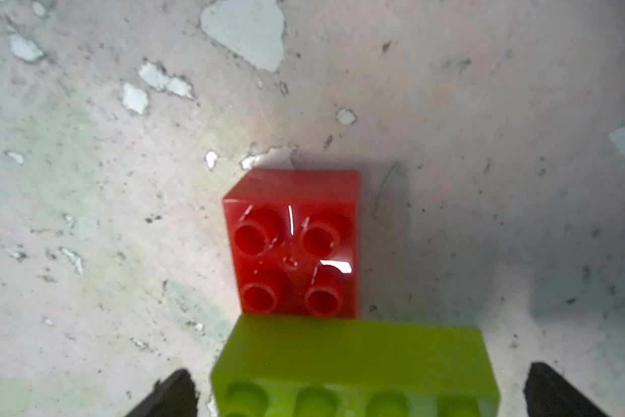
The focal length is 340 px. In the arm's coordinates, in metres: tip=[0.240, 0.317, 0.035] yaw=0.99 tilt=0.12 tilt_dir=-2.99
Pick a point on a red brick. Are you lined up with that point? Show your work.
Red brick: pixel (295, 245)
Spot straight below the gripper: (353, 379)
Offset right in the picture ≈ -0.014 m
Offset up in the picture ≈ 0.038 m
Picture right, in the arm's axes = (cos(yaw), sin(yaw)) = (cos(0.99), sin(0.99)) = (0.549, 0.836)
Picture up, in the arm's axes = (-sin(yaw), cos(yaw)) = (-0.836, 0.549)
Move = offset right · picture right + offset up · picture up = -0.014 · (0.549, 0.836) + 0.038 · (-0.836, 0.549) = (-0.039, 0.009) m
New position = tip + move = (0.240, 0.317) + (-0.039, 0.009) = (0.201, 0.326) m
Distance to move = √((-0.039)² + 0.009²) = 0.040 m
Lined up (within 0.02 m)? 0.040 ≥ 0.02, so no
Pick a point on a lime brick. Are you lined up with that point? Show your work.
Lime brick: pixel (355, 397)
Spot straight below the gripper: (353, 379)
Offset right in the picture ≈ 0.002 m
Offset up in the picture ≈ 0.012 m (measured in the arm's xy plane; from this camera angle, the point appears below the landing spot)
Picture right, in the arm's axes = (cos(yaw), sin(yaw)) = (cos(0.99), sin(0.99)) = (0.549, 0.836)
Picture up, in the arm's axes = (-sin(yaw), cos(yaw)) = (-0.836, 0.549)
Move = offset right · picture right + offset up · picture up = 0.002 · (0.549, 0.836) + 0.012 · (-0.836, 0.549) = (-0.009, 0.008) m
New position = tip + move = (0.240, 0.317) + (-0.009, 0.008) = (0.231, 0.325) m
Distance to move = √((-0.009)² + 0.008²) = 0.012 m
Lined up (within 0.02 m)? 0.012 < 0.02, so yes
